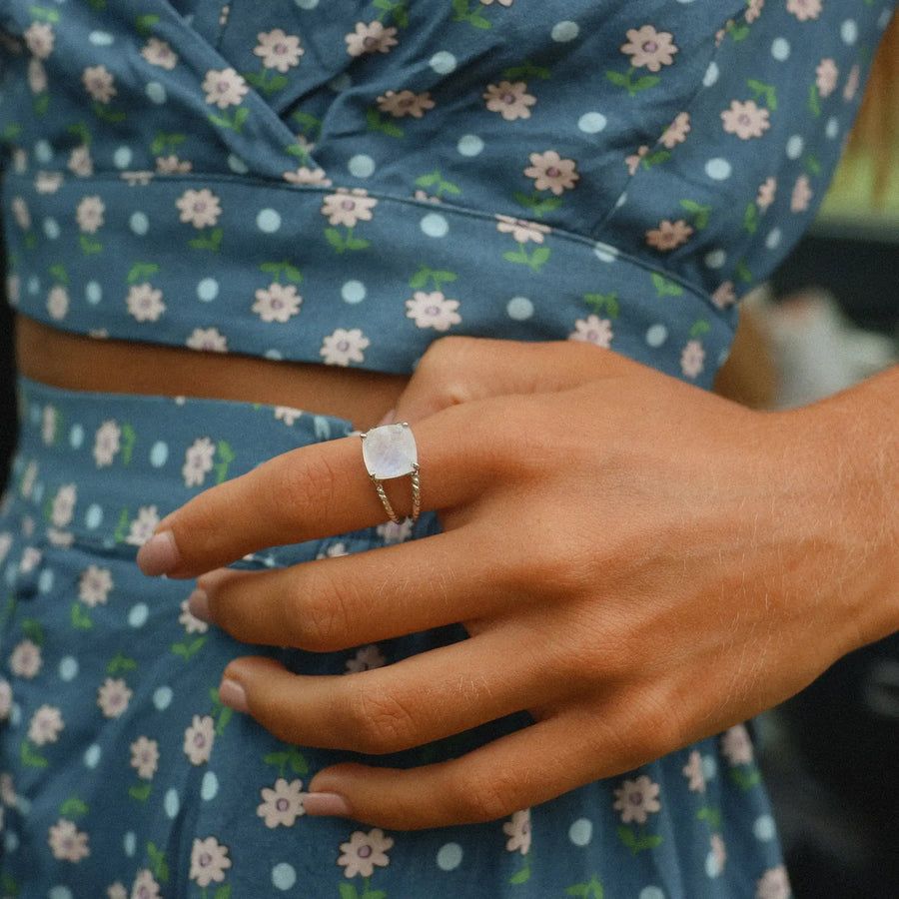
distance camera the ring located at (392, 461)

I'd estimate 25.1 centimeters.

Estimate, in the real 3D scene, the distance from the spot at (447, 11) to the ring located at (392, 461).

10.0 centimeters or so.

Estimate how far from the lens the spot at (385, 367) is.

27.9 centimeters from the camera.

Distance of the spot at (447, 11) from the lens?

Around 27.1 centimeters.

